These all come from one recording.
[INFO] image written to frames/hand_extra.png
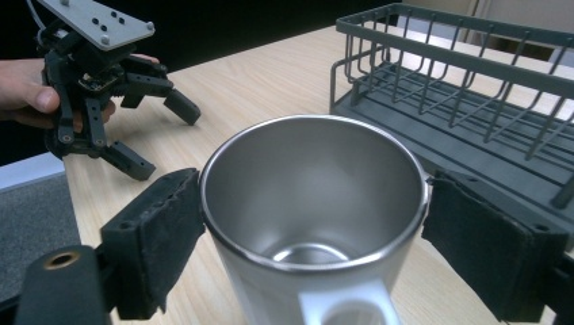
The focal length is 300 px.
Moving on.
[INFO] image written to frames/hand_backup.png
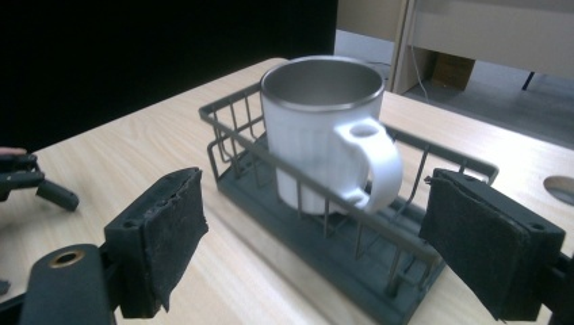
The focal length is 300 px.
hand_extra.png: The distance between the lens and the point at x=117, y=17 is 0.24 metres.
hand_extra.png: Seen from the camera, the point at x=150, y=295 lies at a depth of 0.07 metres.
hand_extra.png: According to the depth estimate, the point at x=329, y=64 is 0.46 metres from the camera.
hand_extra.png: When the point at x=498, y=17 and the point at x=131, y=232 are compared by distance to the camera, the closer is the point at x=131, y=232.
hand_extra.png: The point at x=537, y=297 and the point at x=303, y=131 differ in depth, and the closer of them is the point at x=537, y=297.
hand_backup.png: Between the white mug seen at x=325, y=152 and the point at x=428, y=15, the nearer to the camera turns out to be the white mug seen at x=325, y=152.
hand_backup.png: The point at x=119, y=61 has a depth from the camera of 0.89 metres.
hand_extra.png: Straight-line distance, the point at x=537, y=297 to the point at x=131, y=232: 0.09 metres.
